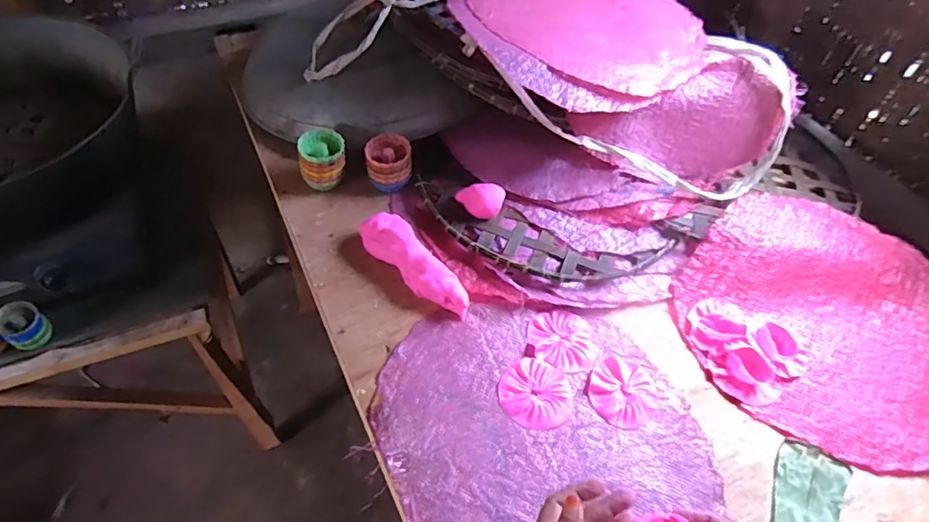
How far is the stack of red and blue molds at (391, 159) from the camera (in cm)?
72.7
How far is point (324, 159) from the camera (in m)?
0.697
